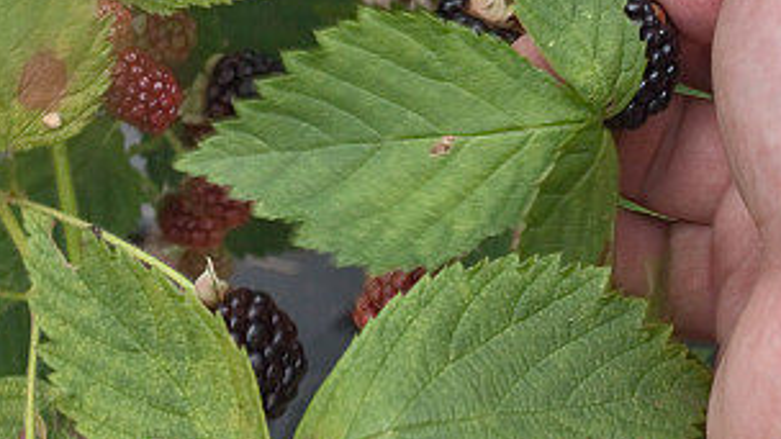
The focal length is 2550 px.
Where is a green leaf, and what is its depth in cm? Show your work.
Location: (396, 142)
Edge pixels: (181, 163), (597, 116)
Size in the image = √((597 - 181)² + (163 - 116)²) = 419 px
Actual size ≈ 7.9 cm
Distance from the camera = focal length × actual size / size in the image = 2550 × 7.9 / 419 = 48.1 cm
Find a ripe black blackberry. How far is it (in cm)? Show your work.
Location: (265, 345)
Edge pixels: (237, 286), (291, 401)
Size in the image = √((291 - 237)² + (401 - 286)²) = 127 px
Actual size ≈ 2.5 cm
Distance from the camera = focal length × actual size / size in the image = 2550 × 2.5 / 127 = 50.2 cm
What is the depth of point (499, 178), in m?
0.48
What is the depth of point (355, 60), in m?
0.49
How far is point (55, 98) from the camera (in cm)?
47.4
